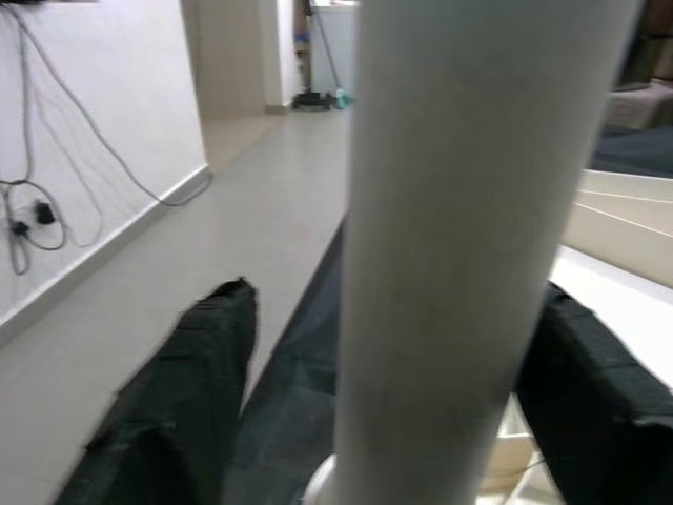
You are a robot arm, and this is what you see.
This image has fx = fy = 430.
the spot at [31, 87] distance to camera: 1.063m
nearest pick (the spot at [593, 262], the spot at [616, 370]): the spot at [616, 370]
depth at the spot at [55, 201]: 1.180m
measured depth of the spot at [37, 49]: 1.064m
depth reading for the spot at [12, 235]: 1.077m
